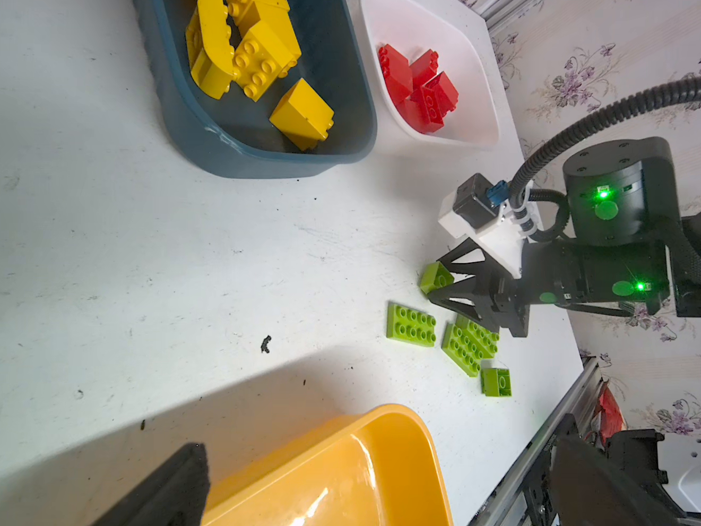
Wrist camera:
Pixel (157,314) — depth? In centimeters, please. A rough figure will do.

24 centimeters

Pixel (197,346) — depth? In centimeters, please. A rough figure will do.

25 centimeters

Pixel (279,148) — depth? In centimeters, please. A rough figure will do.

32 centimeters

